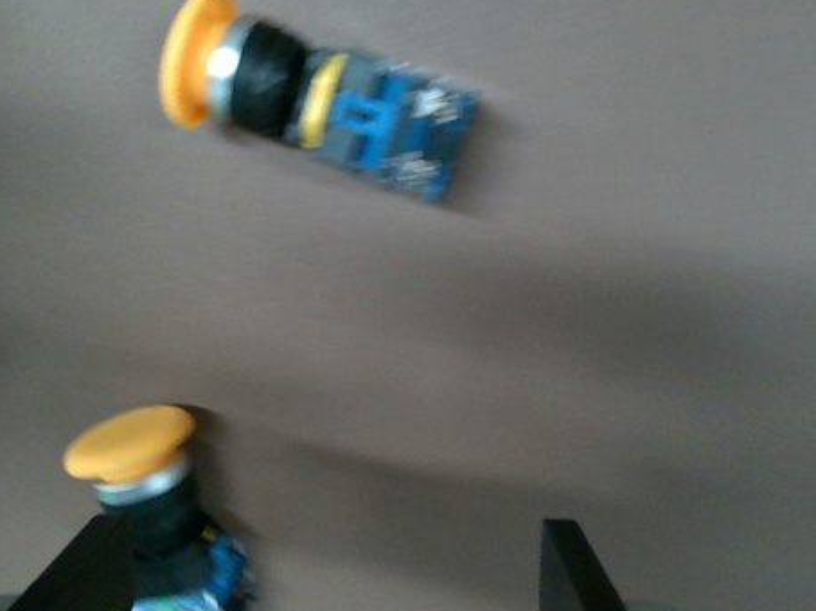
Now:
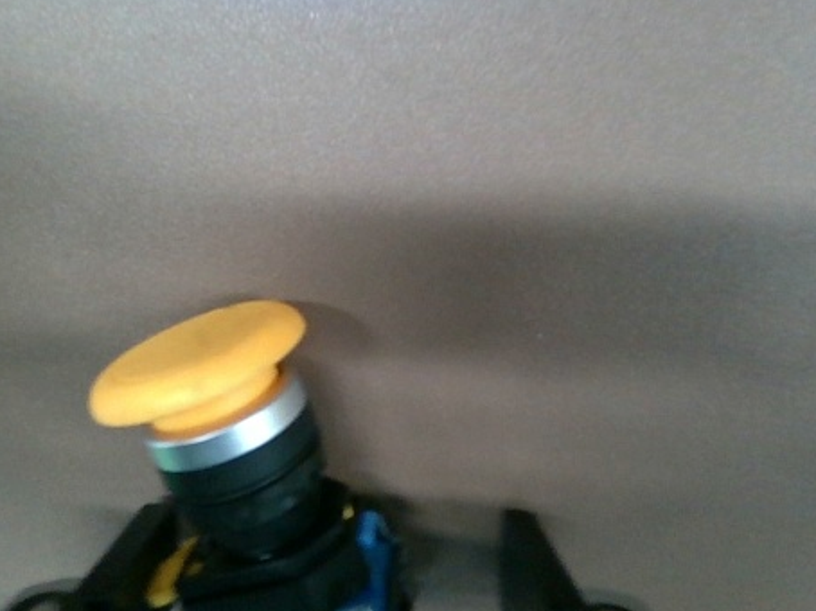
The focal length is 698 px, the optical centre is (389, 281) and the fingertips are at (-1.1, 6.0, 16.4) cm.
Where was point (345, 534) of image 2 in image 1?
[202, 547]
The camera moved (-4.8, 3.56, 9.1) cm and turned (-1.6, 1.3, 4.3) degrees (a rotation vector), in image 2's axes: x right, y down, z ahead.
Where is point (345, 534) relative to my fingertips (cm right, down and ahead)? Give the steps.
Same point in image 1: (202, 547)
Lens distortion: small
Corrected for the turn = (202, 547) rotated by (1.6, -1.3, -4.3) degrees = (207, 540)
Shift in x = 207 - 345 = -138 px
Pixels from centre = 207 - 389 = -182 px
Depth = (focal length * move right - pixels from centre * move ahead) / shift = (698 * (-4.8) - (-182) * 9.1) / (-138) = (-3350.4 - (-1656.2)) / (-138) = -1694.2 / (-138) = 12.3 cm
Right of the camera = (x - centre x) * depth / focal length = (345 - 389) * 12.3 / 698 = -0.8 cm
Down from the camera = (y - centre y) * depth / focal length = (534 - 281) * 12.3 / 698 = 4.5 cm
From the fingertips = (right, down, depth) - fingertips = (-0.8, 4.5, 12.3) - (-1.1, 6.0, 16.4) = (0.3, -1.5, -4.1) cm
Between the fingers? no
